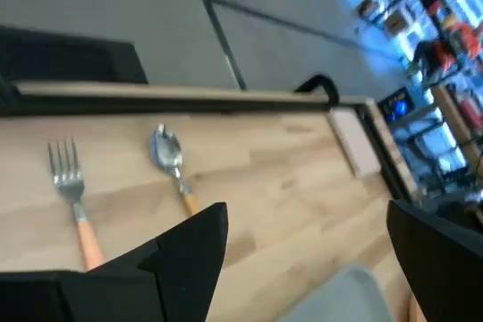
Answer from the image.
To line the fork at (x=66, y=171) up horizontally with the spoon at (x=165, y=147) in the image, which way should it not slide, left or right?
Answer:
left
If the gripper were lined up over the fork at (x=66, y=171) but meant to reach the spoon at (x=165, y=147), which way should it shift in the image, right or left?
Answer:
right
